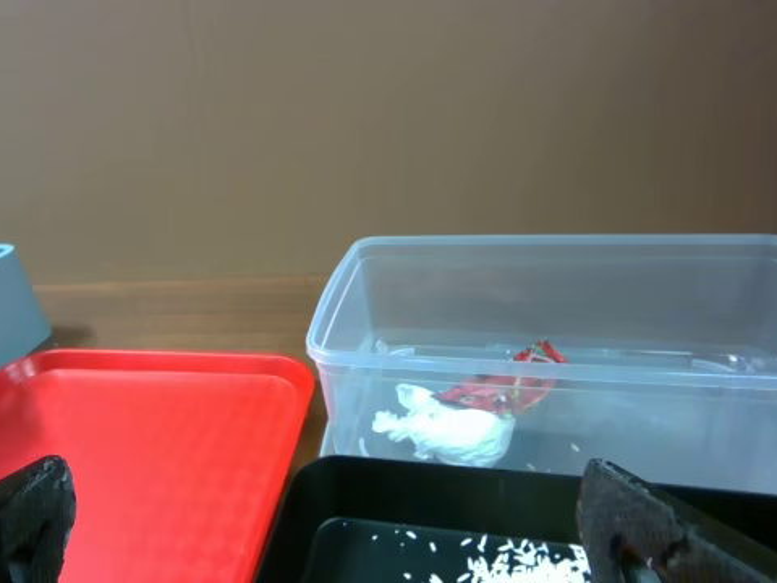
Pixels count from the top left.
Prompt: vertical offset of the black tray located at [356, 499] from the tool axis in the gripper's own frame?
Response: down: 16.7 cm

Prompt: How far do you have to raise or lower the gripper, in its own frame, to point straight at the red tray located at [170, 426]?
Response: down: 19.1 cm

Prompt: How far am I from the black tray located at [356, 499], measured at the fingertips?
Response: 22.9 cm

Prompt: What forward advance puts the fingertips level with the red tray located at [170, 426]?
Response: 25.0 cm

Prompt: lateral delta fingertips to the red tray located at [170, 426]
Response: left: 12.0 cm

